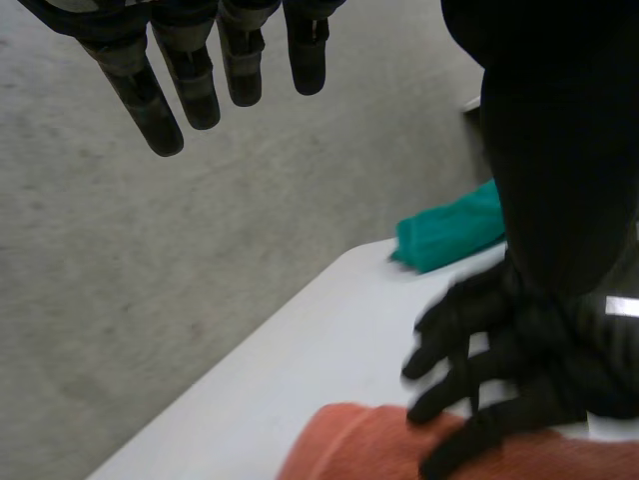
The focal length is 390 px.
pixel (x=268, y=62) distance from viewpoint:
35.2 inches
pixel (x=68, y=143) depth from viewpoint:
22.8 inches
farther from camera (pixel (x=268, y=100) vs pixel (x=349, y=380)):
pixel (x=268, y=100)
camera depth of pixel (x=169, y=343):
25.0 inches
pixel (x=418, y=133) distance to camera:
52.3 inches
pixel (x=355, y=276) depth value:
30.0 inches
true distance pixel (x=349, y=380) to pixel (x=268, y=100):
25.9 inches
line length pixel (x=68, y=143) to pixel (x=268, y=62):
19.1 inches
